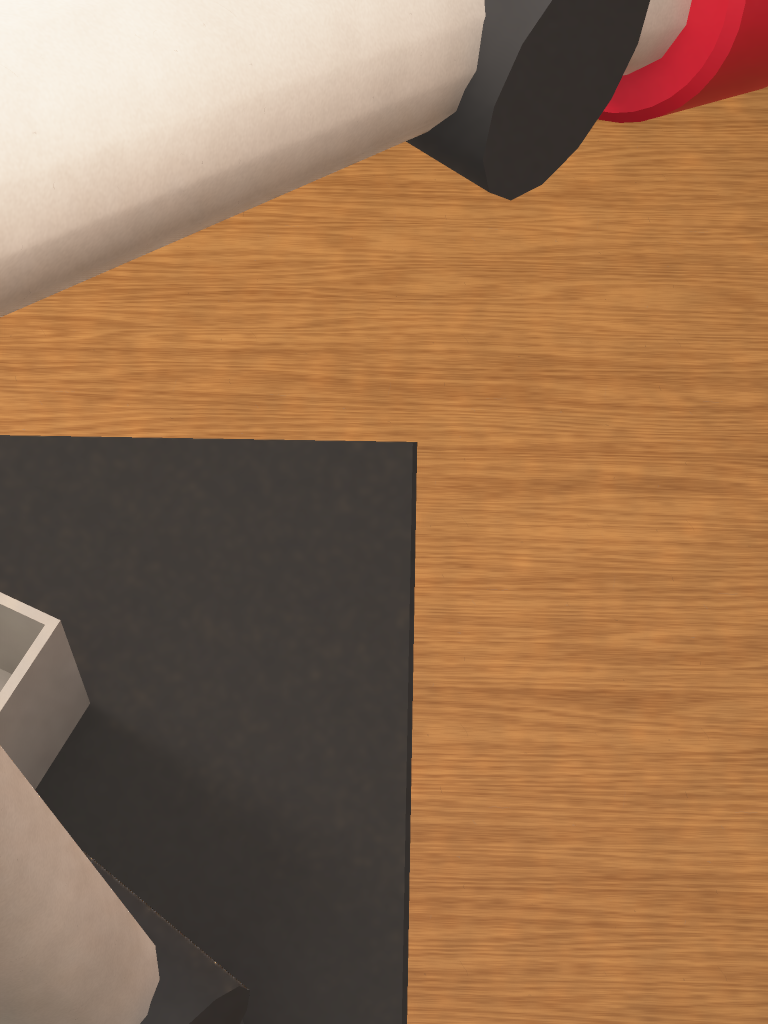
Which of the point at <480, 727> and the point at <207, 291> is the camera farther from?
As for the point at <480, 727> and the point at <207, 291>, the farther away is the point at <207, 291>.
For this image, determine the depth of the point at <621, 129>. In m, please.
Looking through the camera, the point at <621, 129> is about 2.13 meters away.
Work out how far the point at <391, 371> is from the camera's viewpoint. In m, please.
The point at <391, 371> lies at roughly 1.96 meters from the camera.
what is distance of the point at <523, 190> to the camera
In m, please.
From the look of it, the point at <523, 190> is 0.42 meters from the camera.
